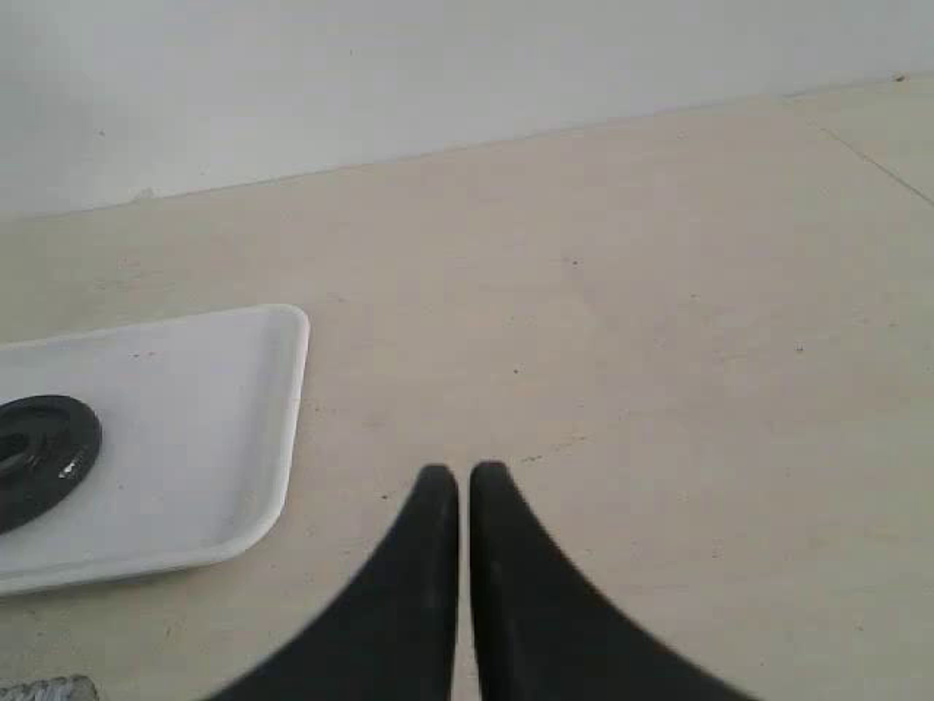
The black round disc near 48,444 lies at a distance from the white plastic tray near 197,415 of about 73 mm.
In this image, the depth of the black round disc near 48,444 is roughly 379 mm.
